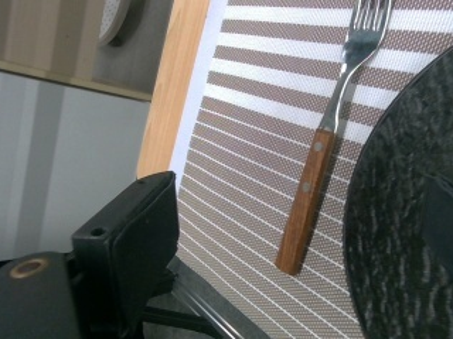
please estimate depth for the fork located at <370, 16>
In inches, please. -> 7.3 in.
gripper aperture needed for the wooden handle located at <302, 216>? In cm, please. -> About 1.4 cm, judging by the image.
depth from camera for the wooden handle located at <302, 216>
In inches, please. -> Estimated at 7.8 in.
